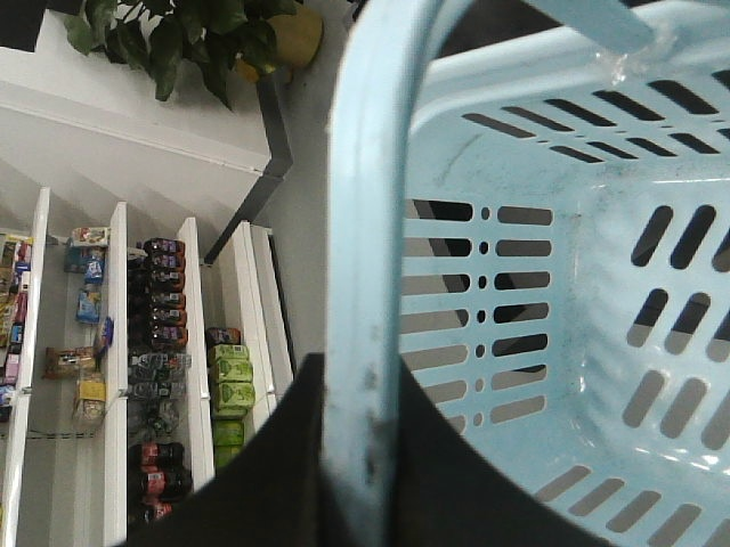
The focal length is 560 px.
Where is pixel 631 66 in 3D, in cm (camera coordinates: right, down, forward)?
(7.6, -5.0, 15.7)

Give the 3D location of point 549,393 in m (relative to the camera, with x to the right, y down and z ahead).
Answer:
(0.107, 0.079, 0.312)

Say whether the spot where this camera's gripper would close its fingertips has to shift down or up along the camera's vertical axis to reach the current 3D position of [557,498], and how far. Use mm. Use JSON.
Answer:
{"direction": "down", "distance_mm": 92}

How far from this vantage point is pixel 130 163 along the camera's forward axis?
2392 mm

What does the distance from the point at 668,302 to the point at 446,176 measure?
12.7 centimetres

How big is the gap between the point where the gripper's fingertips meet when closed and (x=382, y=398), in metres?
0.040

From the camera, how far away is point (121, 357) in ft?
6.596

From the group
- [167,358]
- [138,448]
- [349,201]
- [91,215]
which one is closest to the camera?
[349,201]

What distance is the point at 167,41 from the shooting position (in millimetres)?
2244

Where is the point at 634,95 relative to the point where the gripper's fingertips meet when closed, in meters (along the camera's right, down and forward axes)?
(0.088, -0.079, 0.059)

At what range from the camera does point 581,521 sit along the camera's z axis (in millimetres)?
264

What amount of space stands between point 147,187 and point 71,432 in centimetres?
104.8

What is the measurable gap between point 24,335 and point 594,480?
2008mm

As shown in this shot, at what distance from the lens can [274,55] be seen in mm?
2461

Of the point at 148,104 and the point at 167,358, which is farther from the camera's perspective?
the point at 148,104

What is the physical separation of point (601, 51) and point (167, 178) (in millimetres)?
2521

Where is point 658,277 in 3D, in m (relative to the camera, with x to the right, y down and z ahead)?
(0.151, 0.014, 0.283)

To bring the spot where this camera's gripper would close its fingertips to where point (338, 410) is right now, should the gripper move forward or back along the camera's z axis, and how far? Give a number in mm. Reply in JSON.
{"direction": "back", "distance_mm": 39}

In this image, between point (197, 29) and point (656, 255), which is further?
point (197, 29)

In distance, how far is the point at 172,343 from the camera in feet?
7.228

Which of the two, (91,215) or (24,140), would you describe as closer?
(24,140)

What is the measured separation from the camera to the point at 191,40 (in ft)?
7.243

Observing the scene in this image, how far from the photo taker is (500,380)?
0.998 feet

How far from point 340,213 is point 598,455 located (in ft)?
0.891

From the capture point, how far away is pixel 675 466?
276 millimetres

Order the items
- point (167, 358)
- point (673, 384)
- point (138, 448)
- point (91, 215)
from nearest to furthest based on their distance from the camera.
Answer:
point (673, 384)
point (138, 448)
point (167, 358)
point (91, 215)

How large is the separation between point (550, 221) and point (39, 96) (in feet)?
7.336
